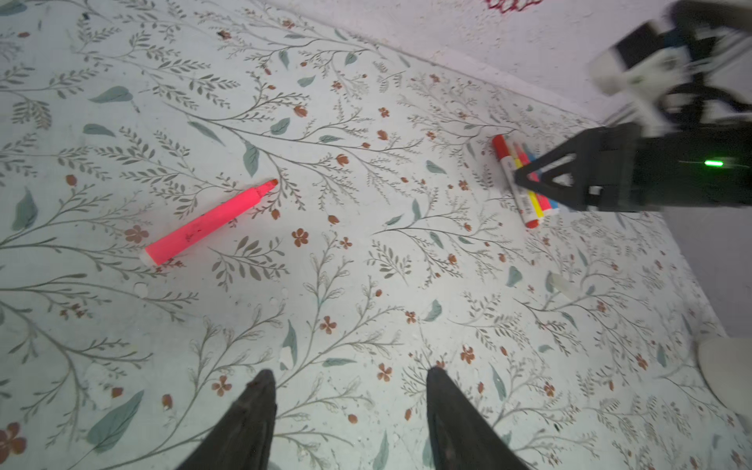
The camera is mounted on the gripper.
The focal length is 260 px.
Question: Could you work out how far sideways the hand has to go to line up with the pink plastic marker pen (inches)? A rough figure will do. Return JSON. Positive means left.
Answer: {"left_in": 5}

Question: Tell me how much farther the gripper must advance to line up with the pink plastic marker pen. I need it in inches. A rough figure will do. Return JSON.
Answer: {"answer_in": 4}

